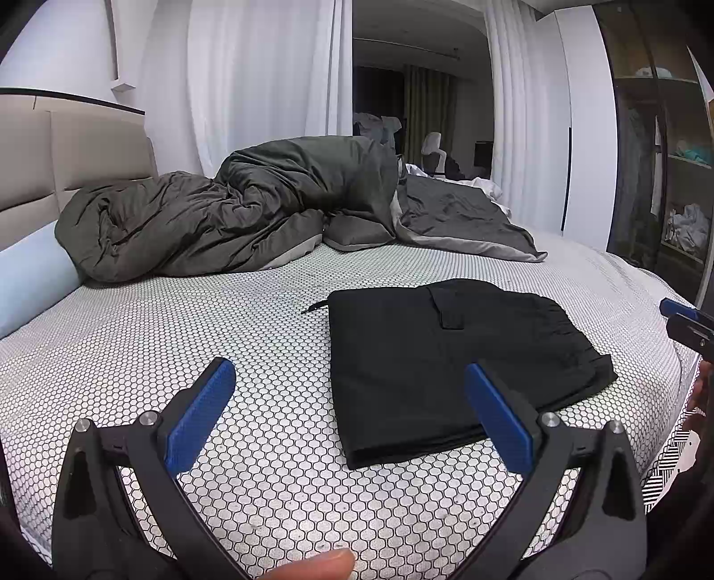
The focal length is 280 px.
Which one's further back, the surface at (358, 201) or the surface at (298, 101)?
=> surface at (298, 101)
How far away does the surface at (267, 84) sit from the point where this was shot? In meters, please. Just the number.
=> 1.55
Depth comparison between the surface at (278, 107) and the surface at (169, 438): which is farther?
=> surface at (278, 107)
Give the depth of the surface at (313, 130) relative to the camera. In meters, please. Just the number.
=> 1.69
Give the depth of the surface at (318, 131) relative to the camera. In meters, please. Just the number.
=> 1.68
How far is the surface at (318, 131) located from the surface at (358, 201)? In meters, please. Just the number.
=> 1.16
